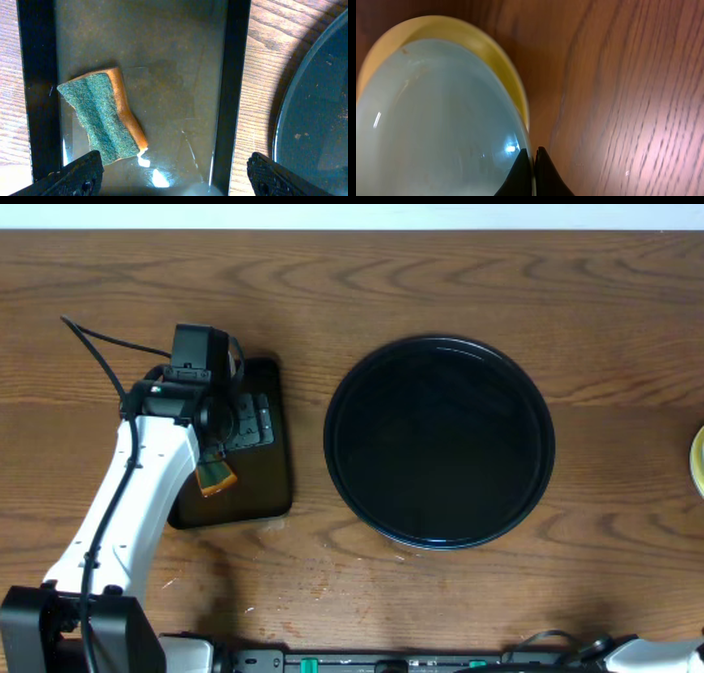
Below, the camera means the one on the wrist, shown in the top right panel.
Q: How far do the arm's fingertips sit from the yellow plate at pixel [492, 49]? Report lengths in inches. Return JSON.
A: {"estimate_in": 4.3}
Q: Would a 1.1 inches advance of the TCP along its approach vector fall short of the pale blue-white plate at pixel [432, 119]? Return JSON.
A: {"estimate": true}
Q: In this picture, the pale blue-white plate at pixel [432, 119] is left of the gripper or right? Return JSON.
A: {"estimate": "left"}
